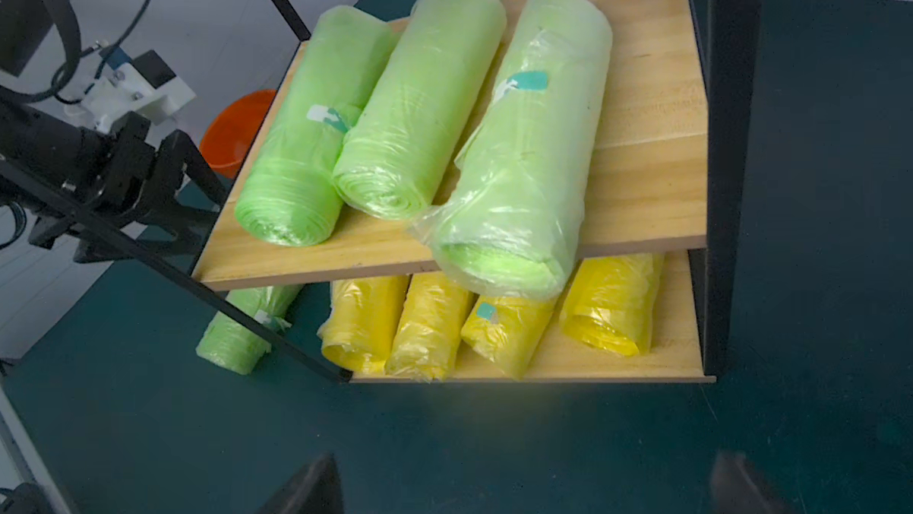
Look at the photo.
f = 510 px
From the camera's point of view, does the yellow roll at (355, 333) need to move closer or farther to get to the lime green roll at (502, 238)?
=> Closer.
Moving the lime green roll at (502, 238) toward the yellow roll at (355, 333): is that a move to the left or to the right in this view?
=> Left.
quick one: in the image, would the yellow roll at (355, 333) go down or up to get to the lime green roll at (502, 238)?
=> Up.
